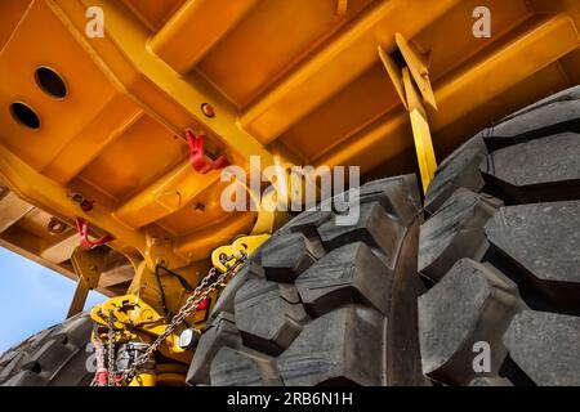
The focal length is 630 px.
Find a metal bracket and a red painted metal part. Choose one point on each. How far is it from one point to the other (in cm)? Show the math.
Metal bracket: at (414, 101), depth ≈ 347.6 cm
Red painted metal part: at (201, 156), depth ≈ 390.2 cm
Difference in the image plane ≈ 125.7 cm
Depth difference = 390.2 − 347.6 = 42.6 cm
Distance = √(difference in the image plane² + depth difference²) = √(125.7² + 42.6²) = 132.7 cm
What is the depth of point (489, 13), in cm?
350.8
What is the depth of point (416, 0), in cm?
347.9
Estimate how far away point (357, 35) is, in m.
3.596
